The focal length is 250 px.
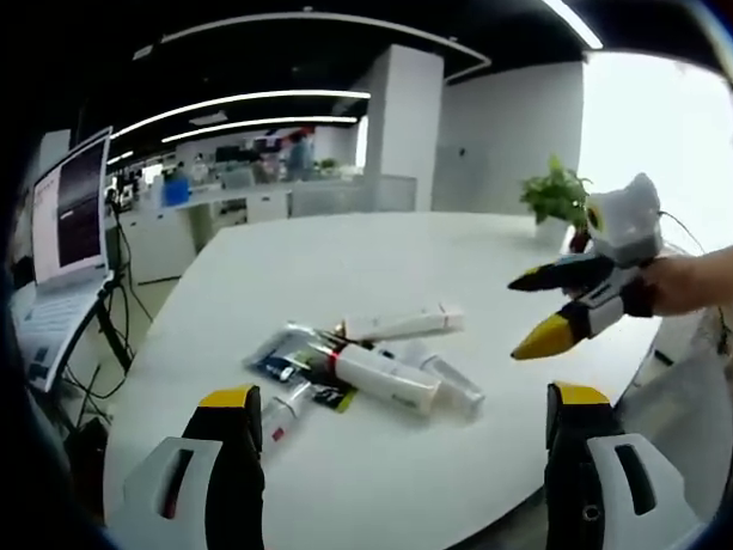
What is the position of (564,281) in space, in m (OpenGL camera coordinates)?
(0.210, -0.006, -0.209)

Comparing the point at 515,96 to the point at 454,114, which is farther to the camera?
the point at 454,114

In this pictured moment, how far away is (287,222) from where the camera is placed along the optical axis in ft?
3.390

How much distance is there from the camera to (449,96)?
288.8 cm

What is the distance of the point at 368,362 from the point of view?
27.3 centimetres

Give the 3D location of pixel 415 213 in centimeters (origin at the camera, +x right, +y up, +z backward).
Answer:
(24.5, 31.4, -124.5)

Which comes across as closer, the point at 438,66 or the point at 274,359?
the point at 274,359

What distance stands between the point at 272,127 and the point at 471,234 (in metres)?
5.888

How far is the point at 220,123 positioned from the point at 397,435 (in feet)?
21.919

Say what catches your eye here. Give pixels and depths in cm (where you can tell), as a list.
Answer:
- fat white bottle (386, 379): 25.4 cm
- small tube (283, 410): 22.0 cm
- clear slim bottle (445, 386)
- long white tube (403, 325): 37.4 cm
- flat silvery sachet (279, 350): 33.6 cm

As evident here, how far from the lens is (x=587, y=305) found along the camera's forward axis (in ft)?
0.436

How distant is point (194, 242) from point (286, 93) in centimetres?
339.4

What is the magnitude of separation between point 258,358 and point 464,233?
2.815 ft

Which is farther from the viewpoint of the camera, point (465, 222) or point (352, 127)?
point (352, 127)

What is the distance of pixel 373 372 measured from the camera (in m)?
0.262

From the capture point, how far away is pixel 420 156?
2660mm

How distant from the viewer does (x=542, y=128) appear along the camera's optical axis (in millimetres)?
1784

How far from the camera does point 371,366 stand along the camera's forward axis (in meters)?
0.268
